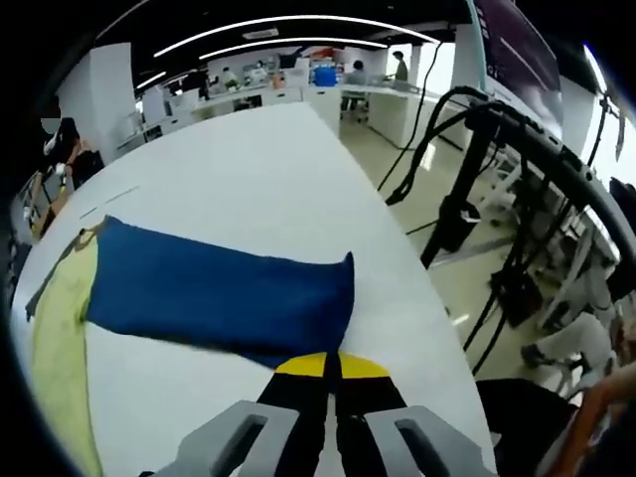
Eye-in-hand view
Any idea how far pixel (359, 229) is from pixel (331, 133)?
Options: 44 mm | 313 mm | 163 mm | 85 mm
313 mm
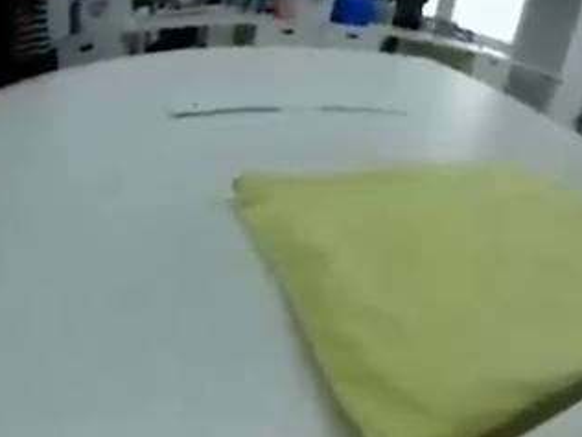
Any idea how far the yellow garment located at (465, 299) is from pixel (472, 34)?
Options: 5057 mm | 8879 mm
5057 mm
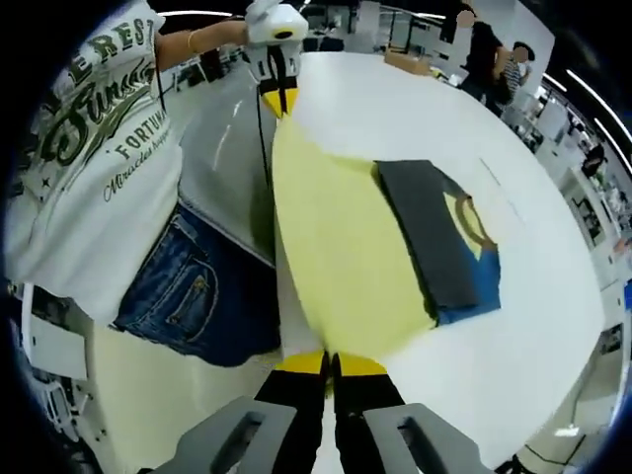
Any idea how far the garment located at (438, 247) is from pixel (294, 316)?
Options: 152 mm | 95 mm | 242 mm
242 mm
